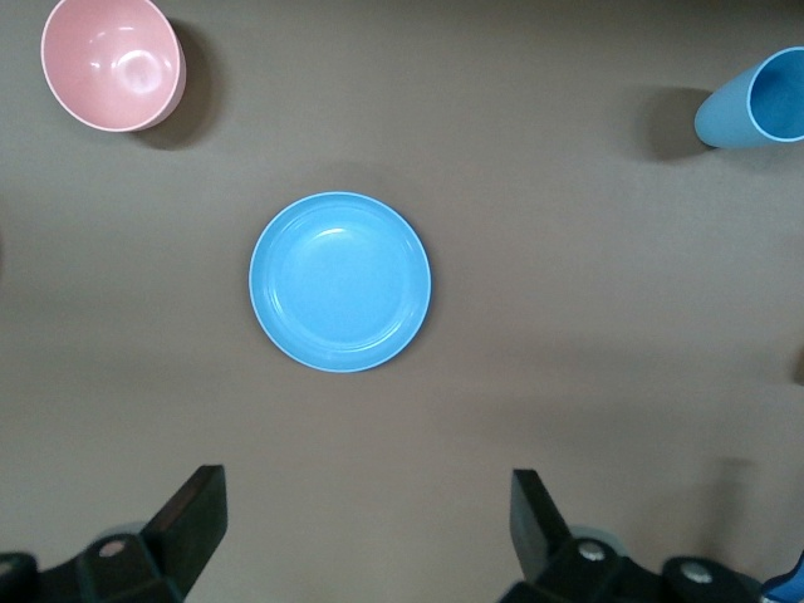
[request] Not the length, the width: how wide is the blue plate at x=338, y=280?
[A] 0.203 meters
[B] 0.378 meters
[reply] A
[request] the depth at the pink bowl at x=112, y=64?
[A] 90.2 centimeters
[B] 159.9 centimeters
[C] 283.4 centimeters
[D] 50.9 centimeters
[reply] D
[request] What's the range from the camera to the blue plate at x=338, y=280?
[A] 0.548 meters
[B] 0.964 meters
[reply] A
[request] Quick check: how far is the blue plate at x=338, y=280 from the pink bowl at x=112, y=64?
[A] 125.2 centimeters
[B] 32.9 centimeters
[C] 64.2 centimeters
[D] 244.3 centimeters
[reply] B
